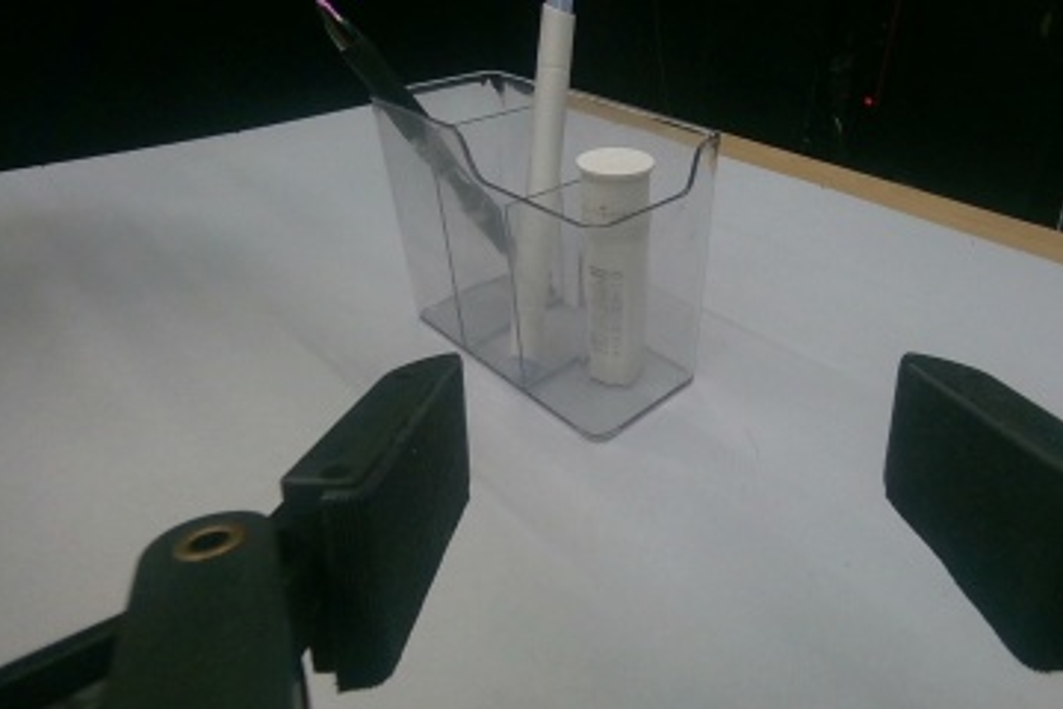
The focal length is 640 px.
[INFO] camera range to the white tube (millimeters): 199
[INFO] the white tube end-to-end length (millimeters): 86
